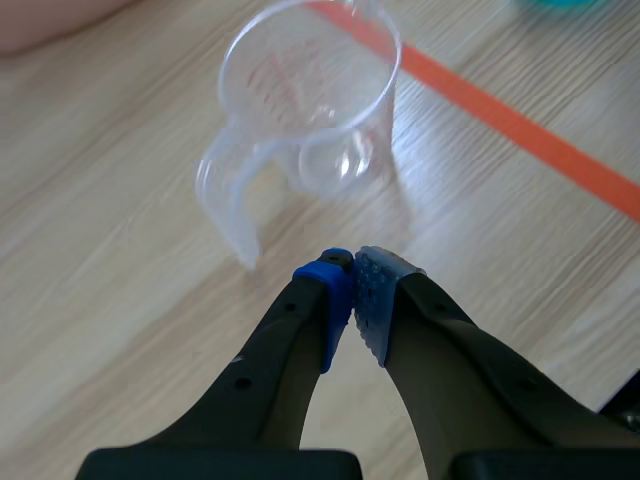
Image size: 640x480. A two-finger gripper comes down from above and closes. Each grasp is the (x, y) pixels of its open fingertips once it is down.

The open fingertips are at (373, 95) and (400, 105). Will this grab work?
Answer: Yes

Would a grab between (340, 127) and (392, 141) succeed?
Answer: No

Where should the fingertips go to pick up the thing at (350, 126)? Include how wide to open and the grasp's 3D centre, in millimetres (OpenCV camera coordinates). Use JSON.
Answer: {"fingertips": [[373, 86], [408, 96]], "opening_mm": 27, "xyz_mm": [48, -111, 278]}

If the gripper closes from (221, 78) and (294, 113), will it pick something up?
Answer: Yes

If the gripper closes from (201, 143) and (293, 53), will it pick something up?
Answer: Yes

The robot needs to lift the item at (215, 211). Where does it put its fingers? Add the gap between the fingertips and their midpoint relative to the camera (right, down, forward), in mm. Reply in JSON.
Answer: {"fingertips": [[192, 140], [297, 124]], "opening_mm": 64, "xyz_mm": [-46, -66, 224]}

